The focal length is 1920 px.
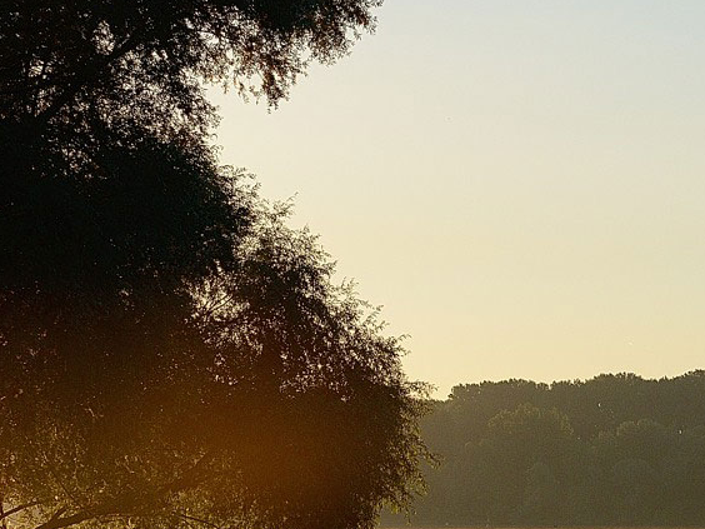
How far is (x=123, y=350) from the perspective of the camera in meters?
25.0

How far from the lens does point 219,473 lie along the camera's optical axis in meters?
31.7

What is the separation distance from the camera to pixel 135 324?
82.2 ft

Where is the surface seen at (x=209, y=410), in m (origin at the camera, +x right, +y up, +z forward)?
(-2.27, -2.33, 30.85)

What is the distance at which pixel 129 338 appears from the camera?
25032mm

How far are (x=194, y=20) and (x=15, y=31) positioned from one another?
8.22 feet

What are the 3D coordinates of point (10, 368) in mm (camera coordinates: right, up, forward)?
(-4326, -1331, 24899)

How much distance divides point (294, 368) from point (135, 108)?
22.3ft

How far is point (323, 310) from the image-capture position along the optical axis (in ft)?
106

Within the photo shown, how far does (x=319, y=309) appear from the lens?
106 ft

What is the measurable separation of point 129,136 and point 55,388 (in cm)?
351

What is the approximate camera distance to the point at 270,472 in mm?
31990

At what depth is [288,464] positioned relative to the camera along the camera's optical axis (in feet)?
105

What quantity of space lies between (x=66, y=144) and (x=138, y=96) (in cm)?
164

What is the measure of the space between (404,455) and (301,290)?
3.73m

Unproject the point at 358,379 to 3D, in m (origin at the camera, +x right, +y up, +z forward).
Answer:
(0.10, -1.96, 32.73)

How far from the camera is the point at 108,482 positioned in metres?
28.9
